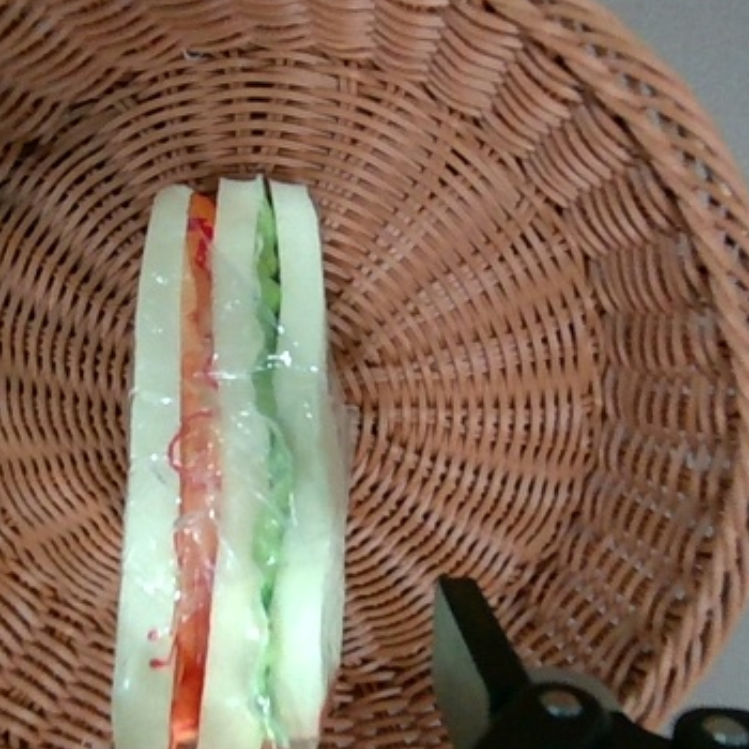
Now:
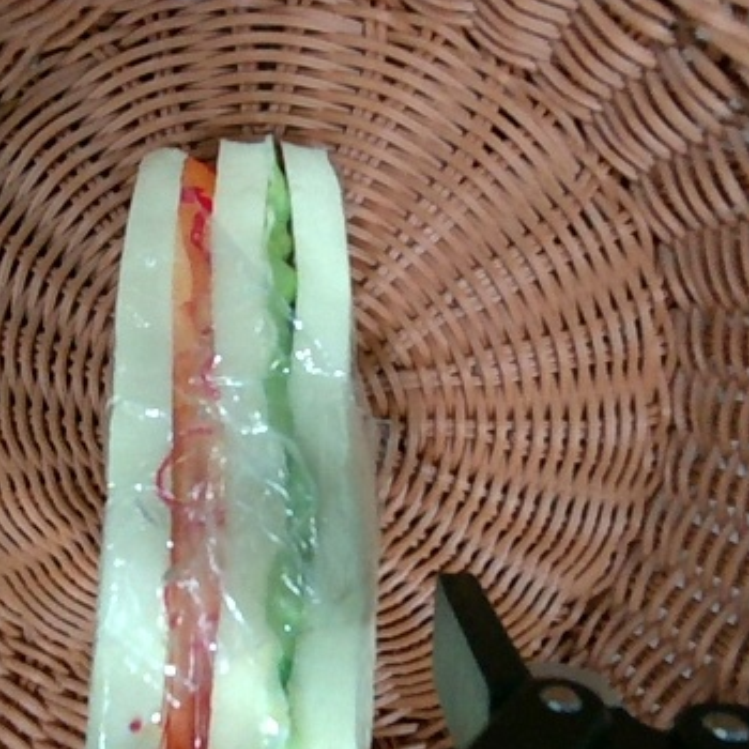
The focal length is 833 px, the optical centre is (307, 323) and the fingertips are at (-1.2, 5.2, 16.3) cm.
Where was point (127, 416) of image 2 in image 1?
[145, 402]
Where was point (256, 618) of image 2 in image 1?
[244, 556]
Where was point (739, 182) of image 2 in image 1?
[641, 212]
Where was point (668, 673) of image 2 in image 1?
[600, 621]
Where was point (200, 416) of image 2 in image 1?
[202, 402]
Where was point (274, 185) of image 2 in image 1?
[264, 215]
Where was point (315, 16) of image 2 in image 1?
[298, 73]
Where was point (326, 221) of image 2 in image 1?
[305, 244]
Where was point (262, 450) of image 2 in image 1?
[250, 428]
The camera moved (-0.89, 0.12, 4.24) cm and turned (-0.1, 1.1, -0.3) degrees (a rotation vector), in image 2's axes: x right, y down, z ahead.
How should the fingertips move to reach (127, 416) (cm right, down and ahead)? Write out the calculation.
In image 1: (145, 402)
Lens distortion: small, but the point shifts too little to triangulate reliably
Estimated depth ≈ 15.7 cm
Right of the camera = (x - centre x) · depth / focal length = (127 - 307) · 15.7 / 833 = -3.4 cm
Down from the camera = (y - centre y) · depth / focal length = (416 - 323) · 15.7 / 833 = 1.8 cm
From the fingertips = (right, down, depth) - fingertips = (-3.4, 1.8, 15.7) - (-1.2, 5.2, 16.3) = (-2.2, -3.4, -0.6) cm
Between the fingers? no
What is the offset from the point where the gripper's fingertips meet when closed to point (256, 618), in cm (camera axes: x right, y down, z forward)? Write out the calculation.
In image 1: (244, 556)
Lens distortion: small
With the camera's turn undone = (244, 556) rotated by (0.1, -1.1, 0.3) degrees = (227, 554)
Shift in y = 554 - 618 = -64 px
Pixels from centre = 554 - 323 = 231 px
Depth = (focal length · move down - pixels from centre · move ahead) / shift = (833 · 0.12 - 231 · 4.24) / (-64) = (99.96 - 979.44) / (-64) = -879.48 / (-64) = 13.7 cm
Right of the camera = (x - centre x) · depth / focal length = (256 - 307) · 13.7 / 833 = -0.8 cm
Down from the camera = (y - centre y) · depth / focal length = (618 - 323) · 13.7 / 833 = 4.9 cm
From the fingertips = (right, down, depth) - fingertips = (-0.8, 4.9, 13.7) - (-1.2, 5.2, 16.3) = (0.4, -0.3, -2.6) cm
Between the fingers? maybe
